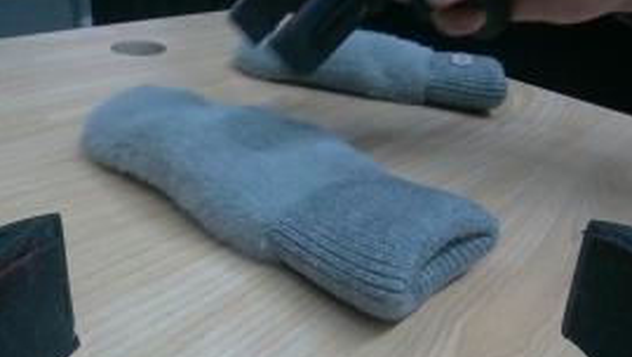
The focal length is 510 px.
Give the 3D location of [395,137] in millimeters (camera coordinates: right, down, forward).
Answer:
(54, -28, 361)

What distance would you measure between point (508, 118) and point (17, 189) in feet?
1.16

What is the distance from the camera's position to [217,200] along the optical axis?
0.23m

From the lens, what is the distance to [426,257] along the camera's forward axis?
0.638 ft

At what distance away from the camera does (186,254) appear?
21.7cm

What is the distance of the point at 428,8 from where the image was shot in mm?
278

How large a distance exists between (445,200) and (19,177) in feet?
0.69

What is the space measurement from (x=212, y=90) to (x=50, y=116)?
0.400 ft

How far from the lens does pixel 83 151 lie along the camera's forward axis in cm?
28.7

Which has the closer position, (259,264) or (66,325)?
(66,325)

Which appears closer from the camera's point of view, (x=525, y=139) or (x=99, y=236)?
(x=99, y=236)

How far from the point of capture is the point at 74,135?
1.000 feet

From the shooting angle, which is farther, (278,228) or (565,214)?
(565,214)

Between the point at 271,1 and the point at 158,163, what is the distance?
0.365 ft

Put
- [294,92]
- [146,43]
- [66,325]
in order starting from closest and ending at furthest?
[66,325]
[294,92]
[146,43]

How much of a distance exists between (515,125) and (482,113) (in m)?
0.03

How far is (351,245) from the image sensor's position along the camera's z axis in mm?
193

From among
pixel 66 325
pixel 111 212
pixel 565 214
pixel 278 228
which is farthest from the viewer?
pixel 565 214

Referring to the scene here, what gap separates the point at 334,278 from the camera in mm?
192

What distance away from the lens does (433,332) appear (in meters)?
0.20

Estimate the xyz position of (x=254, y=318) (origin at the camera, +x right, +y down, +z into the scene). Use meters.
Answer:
(-0.024, 0.053, 0.190)

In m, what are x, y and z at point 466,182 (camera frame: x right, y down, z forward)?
(0.089, 0.003, 0.314)

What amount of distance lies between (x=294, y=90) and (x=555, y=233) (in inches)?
8.87
